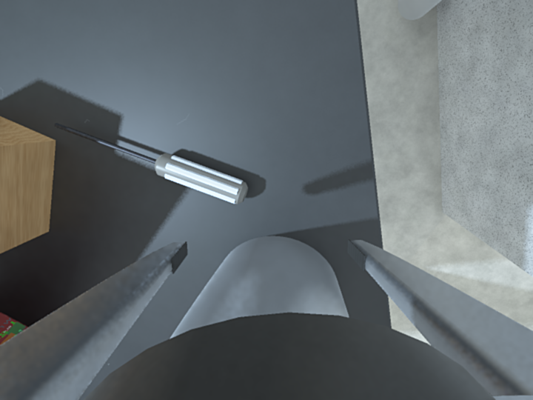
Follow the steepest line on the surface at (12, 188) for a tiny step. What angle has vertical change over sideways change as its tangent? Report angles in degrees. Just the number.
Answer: 90
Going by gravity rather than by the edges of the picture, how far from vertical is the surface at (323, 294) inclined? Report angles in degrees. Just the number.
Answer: 3
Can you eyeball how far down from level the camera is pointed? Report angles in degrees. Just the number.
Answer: 69
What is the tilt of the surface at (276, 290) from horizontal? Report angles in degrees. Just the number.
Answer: 87
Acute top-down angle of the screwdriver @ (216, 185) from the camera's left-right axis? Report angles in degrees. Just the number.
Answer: 19
